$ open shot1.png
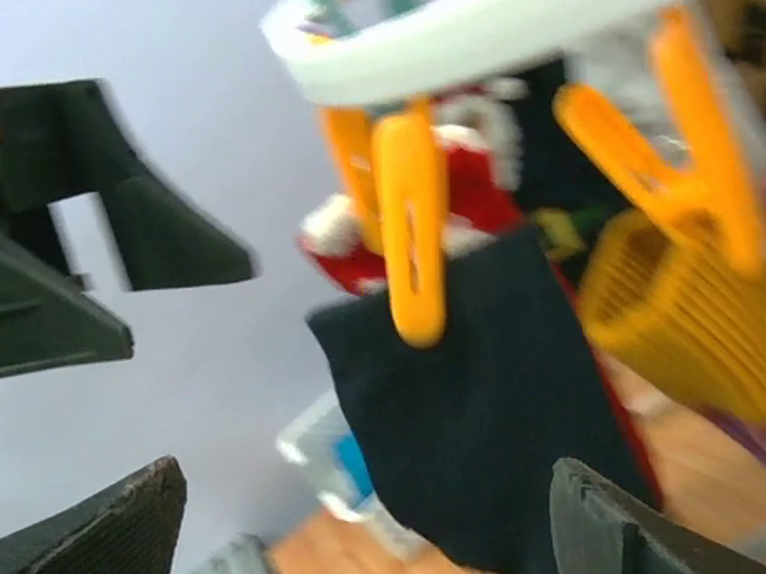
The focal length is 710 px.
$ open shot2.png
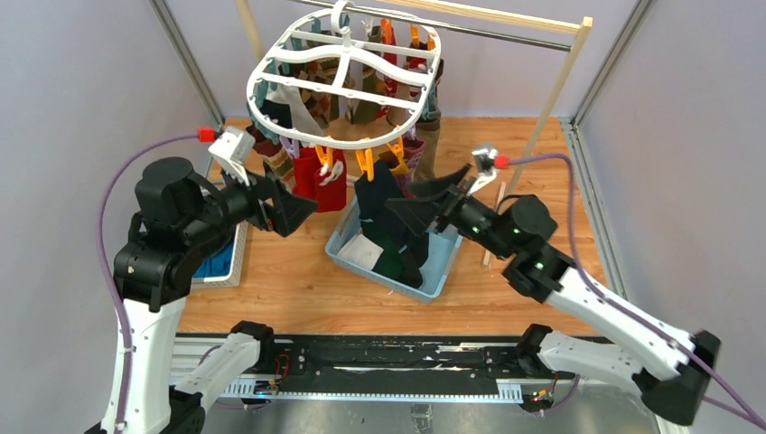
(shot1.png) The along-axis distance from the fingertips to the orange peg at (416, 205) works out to 72 millimeters.
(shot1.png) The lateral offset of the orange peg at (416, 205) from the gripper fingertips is 11 millimeters to the right.
